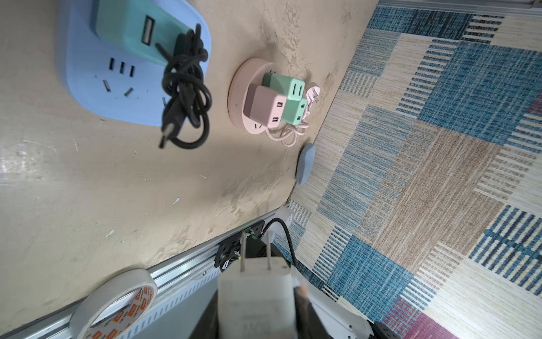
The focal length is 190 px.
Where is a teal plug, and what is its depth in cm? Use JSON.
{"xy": [286, 85], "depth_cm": 25.6}
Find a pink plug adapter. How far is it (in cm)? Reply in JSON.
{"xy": [266, 101], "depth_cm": 24.7}
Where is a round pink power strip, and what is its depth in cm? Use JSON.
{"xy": [251, 72], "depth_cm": 25.1}
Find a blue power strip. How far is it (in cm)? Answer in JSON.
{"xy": [113, 82], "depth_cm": 14.1}
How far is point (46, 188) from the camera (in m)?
0.155
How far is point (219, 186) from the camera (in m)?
0.357
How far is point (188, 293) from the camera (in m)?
0.413
